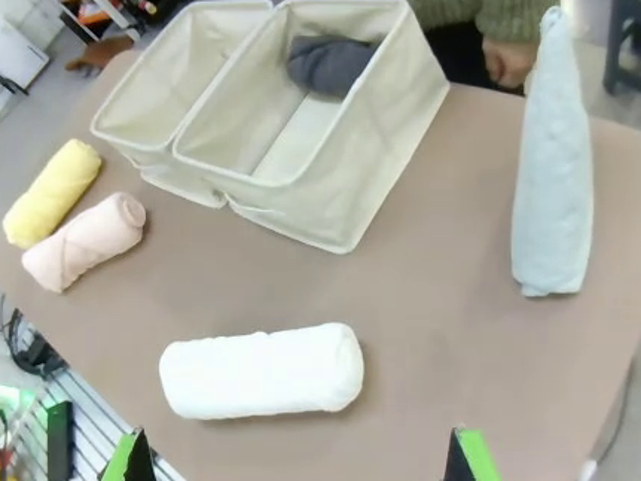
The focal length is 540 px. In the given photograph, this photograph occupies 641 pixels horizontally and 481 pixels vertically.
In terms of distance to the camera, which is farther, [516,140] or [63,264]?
[63,264]

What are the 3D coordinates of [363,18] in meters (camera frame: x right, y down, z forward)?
(0.057, -0.286, 0.658)

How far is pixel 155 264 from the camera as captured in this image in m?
0.766

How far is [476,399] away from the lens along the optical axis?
1.592 feet

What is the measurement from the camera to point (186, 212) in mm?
788

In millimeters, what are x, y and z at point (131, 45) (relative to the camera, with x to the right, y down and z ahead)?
(-1119, -1200, 2997)

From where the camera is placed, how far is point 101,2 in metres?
2.791

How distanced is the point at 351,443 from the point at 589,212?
0.328 meters

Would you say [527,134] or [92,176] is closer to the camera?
[527,134]

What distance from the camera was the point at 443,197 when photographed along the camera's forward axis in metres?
0.610

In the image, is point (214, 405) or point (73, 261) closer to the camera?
point (214, 405)

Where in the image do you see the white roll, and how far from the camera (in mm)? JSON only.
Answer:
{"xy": [262, 368], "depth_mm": 510}

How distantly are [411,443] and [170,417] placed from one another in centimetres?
30.6

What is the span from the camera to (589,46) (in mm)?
1733

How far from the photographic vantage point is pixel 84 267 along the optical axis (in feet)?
2.626

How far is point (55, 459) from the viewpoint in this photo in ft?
2.771

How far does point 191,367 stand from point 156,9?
2879mm

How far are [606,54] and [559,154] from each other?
1.604m
